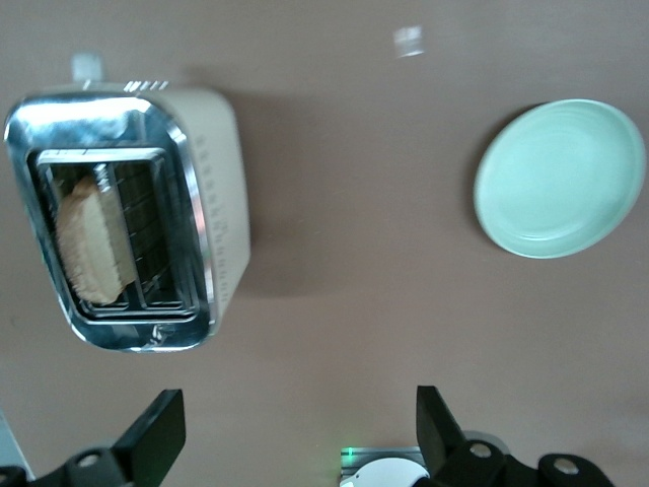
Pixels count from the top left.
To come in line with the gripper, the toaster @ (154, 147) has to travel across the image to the right.
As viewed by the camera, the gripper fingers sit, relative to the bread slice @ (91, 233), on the right.
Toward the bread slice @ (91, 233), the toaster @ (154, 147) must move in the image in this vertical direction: down.
